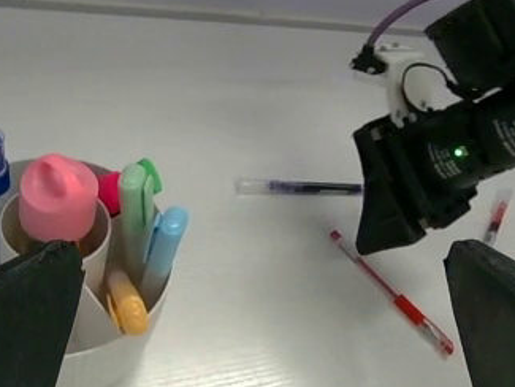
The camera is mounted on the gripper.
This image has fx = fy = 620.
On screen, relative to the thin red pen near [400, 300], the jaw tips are higher.
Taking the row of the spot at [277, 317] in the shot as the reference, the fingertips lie above it.
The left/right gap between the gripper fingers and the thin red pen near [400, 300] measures 106 mm right.
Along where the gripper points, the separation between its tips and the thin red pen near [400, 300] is 180 mm.
